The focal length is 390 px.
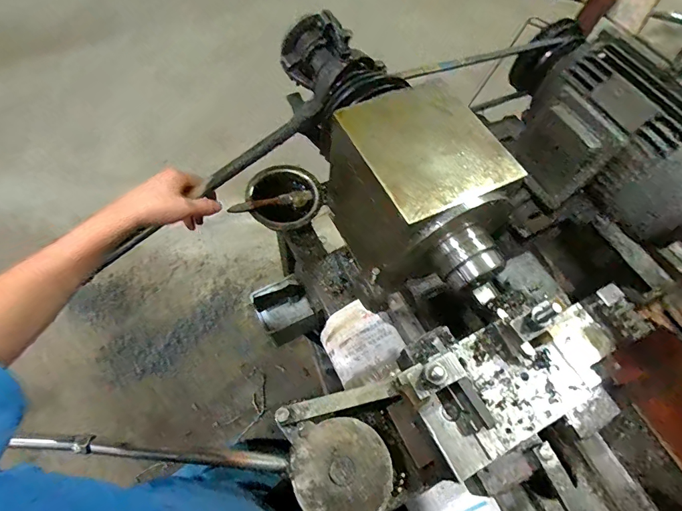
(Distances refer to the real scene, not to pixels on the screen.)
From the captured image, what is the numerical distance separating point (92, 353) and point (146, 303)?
0.750ft

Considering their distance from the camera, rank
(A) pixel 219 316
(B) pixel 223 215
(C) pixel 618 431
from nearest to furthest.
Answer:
1. (C) pixel 618 431
2. (A) pixel 219 316
3. (B) pixel 223 215

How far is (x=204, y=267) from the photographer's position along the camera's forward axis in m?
1.47

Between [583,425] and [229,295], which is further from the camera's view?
[229,295]

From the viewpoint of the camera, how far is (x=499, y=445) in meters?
0.39

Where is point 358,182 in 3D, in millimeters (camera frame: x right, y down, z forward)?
(20, -87, 471)

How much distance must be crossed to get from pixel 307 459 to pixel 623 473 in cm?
36.5

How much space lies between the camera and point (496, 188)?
420mm

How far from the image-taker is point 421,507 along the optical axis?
1.731ft

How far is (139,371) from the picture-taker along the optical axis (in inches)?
50.60

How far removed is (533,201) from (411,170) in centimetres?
33.9

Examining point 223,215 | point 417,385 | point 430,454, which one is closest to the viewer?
point 417,385

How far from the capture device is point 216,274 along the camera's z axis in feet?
4.82

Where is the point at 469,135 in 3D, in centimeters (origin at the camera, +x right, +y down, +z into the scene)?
(14.9, -13.9, 45.7)

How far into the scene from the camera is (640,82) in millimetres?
545

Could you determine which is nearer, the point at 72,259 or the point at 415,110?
the point at 72,259

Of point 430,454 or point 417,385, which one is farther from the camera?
point 430,454

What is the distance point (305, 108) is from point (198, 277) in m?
1.06

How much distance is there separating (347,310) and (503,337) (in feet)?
0.89

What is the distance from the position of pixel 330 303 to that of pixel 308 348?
2.217 feet

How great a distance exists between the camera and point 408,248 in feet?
1.39

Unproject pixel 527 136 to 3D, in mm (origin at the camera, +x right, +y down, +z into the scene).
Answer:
(281, -180, 597)

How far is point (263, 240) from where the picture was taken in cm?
157.4
